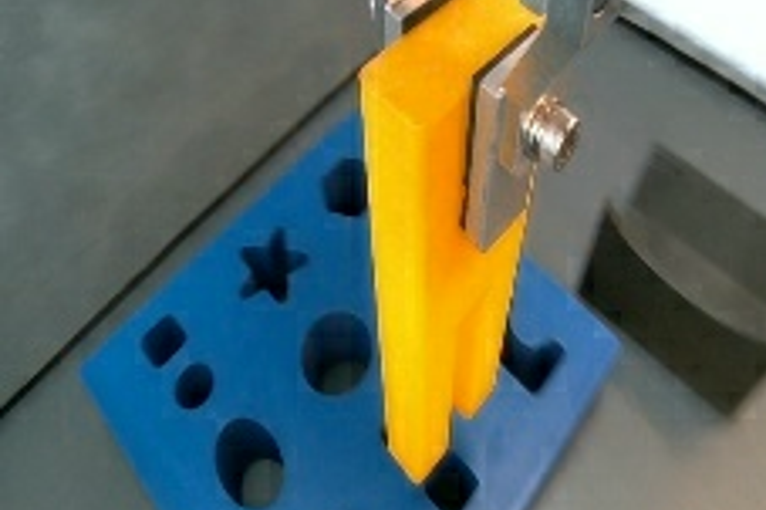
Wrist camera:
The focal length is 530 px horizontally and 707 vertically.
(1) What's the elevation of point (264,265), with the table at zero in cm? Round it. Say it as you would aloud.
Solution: four centimetres
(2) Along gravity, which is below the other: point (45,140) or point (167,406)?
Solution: point (167,406)
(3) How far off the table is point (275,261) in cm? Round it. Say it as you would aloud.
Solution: four centimetres
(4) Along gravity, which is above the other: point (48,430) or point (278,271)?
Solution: point (278,271)
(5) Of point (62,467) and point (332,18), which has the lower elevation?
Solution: point (62,467)
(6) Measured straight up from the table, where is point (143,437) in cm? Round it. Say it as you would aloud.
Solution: five centimetres
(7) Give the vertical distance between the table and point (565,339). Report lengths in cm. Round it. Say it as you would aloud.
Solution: five centimetres
